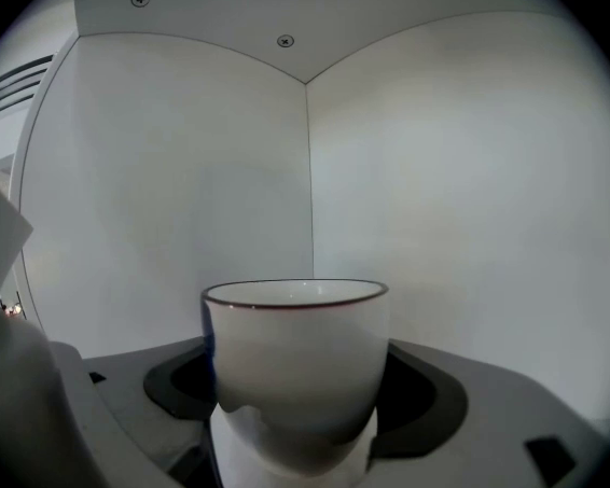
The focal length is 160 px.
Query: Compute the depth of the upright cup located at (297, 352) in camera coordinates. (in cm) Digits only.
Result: 3.3
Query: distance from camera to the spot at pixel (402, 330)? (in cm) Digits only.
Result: 11.7
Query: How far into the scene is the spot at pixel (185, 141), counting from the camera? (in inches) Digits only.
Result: 3.5
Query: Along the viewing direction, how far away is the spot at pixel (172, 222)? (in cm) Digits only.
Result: 9.0
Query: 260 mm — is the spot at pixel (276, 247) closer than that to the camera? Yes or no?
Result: Yes
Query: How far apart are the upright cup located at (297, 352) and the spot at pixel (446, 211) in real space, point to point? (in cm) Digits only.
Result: 12.3
